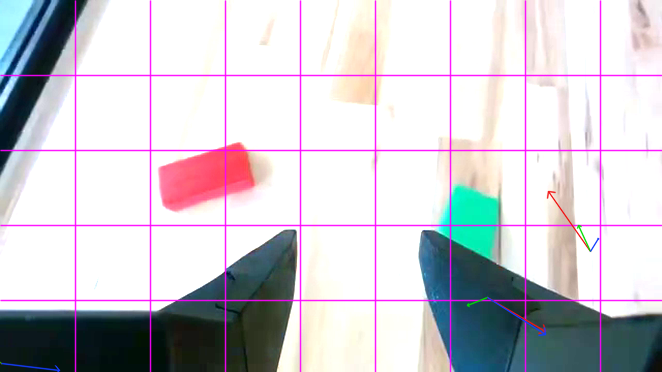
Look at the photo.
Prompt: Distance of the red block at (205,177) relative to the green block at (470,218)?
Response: 6.8 inches

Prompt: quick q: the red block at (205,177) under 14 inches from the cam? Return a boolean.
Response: true

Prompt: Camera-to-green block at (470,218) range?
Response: 8.0 inches

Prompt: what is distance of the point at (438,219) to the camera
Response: 8.5 inches

